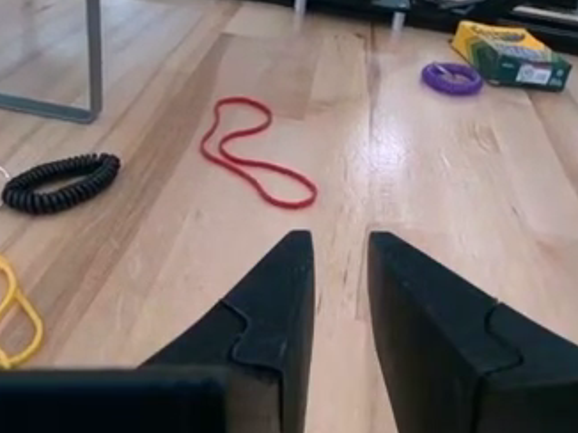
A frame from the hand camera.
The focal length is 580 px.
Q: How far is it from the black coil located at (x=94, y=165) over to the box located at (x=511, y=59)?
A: About 36.6cm.
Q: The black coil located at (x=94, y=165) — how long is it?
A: About 5.6cm.
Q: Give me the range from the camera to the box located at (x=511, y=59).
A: About 50.0cm.
